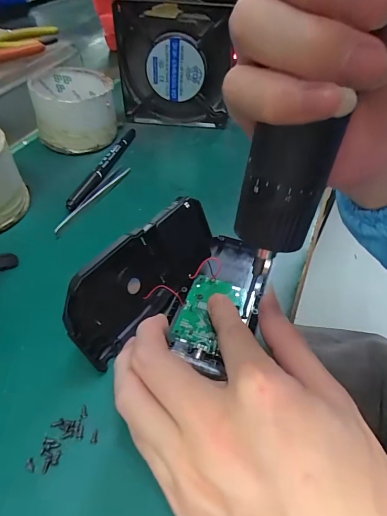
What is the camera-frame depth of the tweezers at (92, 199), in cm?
30.3
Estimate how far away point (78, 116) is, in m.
0.33
